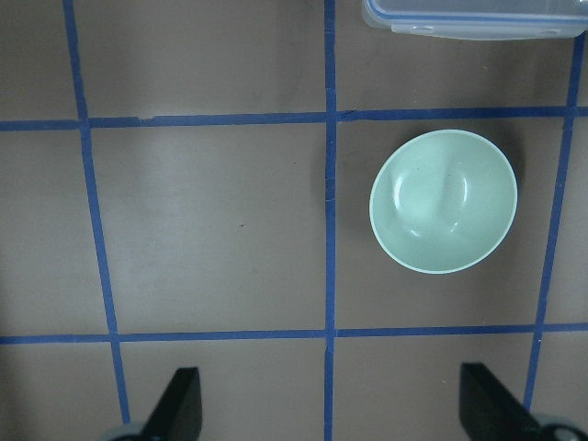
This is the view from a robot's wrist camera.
Gripper-frame vertical error to the green bowl near <444, 197>? Give it in centimeters. Leave out the unit. Use signs: + is up.
5.0

The green bowl near <444, 197> sits on which side of the fingers, left or right?
right

distance camera the green bowl near <444, 197>
Give it in centimeters. Leave out the unit.
44.2

